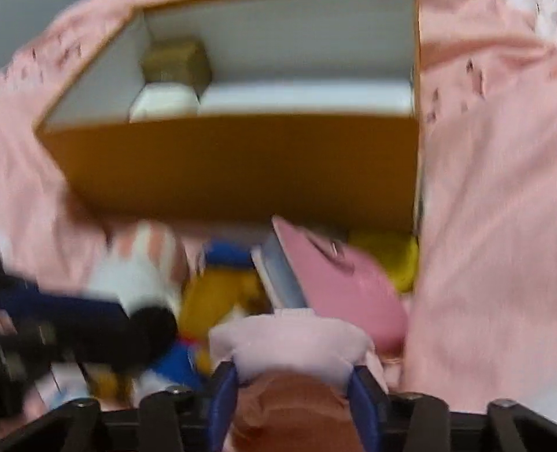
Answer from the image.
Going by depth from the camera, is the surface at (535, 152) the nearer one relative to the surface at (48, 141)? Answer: yep
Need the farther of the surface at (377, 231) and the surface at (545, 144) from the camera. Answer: Of the surface at (377, 231) and the surface at (545, 144), the one sitting further away is the surface at (377, 231).
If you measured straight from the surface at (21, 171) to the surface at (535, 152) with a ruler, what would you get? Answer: From the surface at (21, 171) to the surface at (535, 152) it is 16.9 inches.
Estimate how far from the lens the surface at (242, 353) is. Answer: The camera is separated from the surface at (242, 353) by 5.2 inches.
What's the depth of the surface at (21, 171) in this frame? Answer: The z-distance from the camera to the surface at (21, 171) is 14.4 inches.
